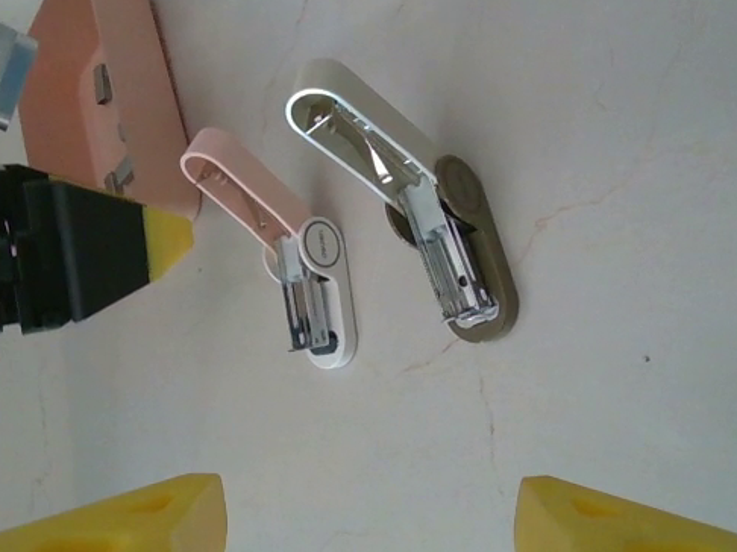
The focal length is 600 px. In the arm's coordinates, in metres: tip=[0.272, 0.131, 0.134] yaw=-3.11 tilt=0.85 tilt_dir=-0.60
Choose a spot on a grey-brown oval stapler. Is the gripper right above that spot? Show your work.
Grey-brown oval stapler: at (449, 237)
Spot straight below the gripper: (636, 397)
Offset right in the picture ≈ -0.055 m
Offset up in the picture ≈ 0.052 m
Picture right, in the arm's axes = (cos(yaw), sin(yaw)) = (cos(-3.11), sin(-3.11)) = (-1.000, -0.032)
Picture up, in the arm's axes = (-sin(yaw), cos(yaw)) = (0.032, -1.000)
Move = offset right × picture right + offset up × picture up = -0.055 × (-1.000, -0.032) + 0.052 × (0.032, -1.000) = (0.057, -0.050) m
Goal = tip + move = (0.272, 0.131) + (0.057, -0.050) = (0.329, 0.081) m
Distance to move = √(0.057² + (-0.050)²) = 0.076 m
Lined up (within 0.02 m)? 0.076 ≥ 0.02, so no
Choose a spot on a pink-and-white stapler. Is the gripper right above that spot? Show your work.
Pink-and-white stapler: at (316, 291)
Spot straight below the gripper: (636, 397)
Offset right in the picture ≈ -0.128 m
Offset up in the picture ≈ 0.032 m
Picture right, in the arm's axes = (cos(yaw), sin(yaw)) = (cos(-3.11), sin(-3.11)) = (-1.000, -0.032)
Picture up, in the arm's axes = (-sin(yaw), cos(yaw)) = (0.032, -1.000)
Move = offset right × picture right + offset up × picture up = -0.128 × (-1.000, -0.032) + 0.032 × (0.032, -1.000) = (0.129, -0.028) m
Goal = tip + move = (0.272, 0.131) + (0.129, -0.028) = (0.401, 0.103) m
Distance to move = √(0.129² + (-0.028)²) = 0.132 m
Lined up (within 0.02 m)? 0.132 ≥ 0.02, so no
